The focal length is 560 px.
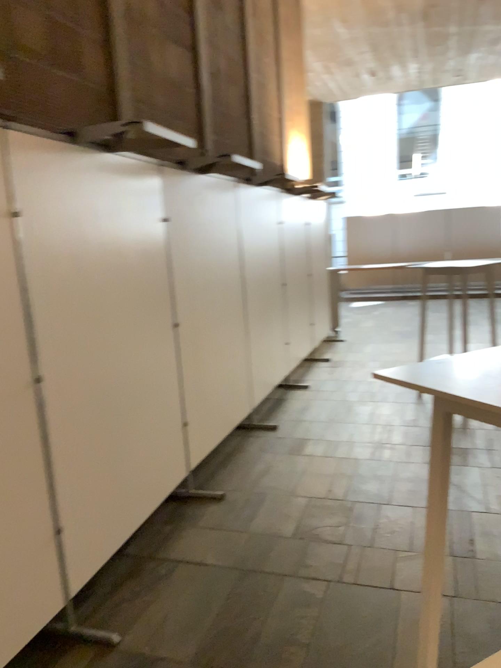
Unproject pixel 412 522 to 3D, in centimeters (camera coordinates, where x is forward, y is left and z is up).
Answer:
(293, -85, -102)

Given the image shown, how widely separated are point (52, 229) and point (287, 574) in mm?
1795

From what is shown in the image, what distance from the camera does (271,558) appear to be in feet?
8.75

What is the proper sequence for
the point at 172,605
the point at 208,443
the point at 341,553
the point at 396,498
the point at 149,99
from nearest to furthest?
the point at 172,605, the point at 341,553, the point at 396,498, the point at 149,99, the point at 208,443

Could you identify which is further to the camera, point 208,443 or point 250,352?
point 250,352

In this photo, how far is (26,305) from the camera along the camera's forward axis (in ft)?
6.63

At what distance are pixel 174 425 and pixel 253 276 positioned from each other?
1502 millimetres

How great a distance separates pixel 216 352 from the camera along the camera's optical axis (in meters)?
3.86

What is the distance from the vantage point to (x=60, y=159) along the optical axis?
2.24 metres

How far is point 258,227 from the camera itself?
4465mm

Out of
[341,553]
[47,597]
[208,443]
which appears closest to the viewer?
[47,597]

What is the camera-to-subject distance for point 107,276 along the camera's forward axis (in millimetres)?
2531

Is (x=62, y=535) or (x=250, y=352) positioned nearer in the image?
(x=62, y=535)

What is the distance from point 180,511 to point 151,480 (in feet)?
1.20

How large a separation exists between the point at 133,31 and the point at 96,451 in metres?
2.32

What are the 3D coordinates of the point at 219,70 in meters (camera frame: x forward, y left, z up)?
(4.24, 0.23, 1.94)

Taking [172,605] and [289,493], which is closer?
[172,605]

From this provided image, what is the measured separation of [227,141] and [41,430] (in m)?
2.93

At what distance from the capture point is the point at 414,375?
1264 mm

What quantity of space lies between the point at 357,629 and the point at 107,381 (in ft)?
4.75

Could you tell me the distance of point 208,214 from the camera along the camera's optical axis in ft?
12.2

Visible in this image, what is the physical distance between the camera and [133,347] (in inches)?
109

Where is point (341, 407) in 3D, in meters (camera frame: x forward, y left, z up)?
(4.90, -0.81, -0.70)
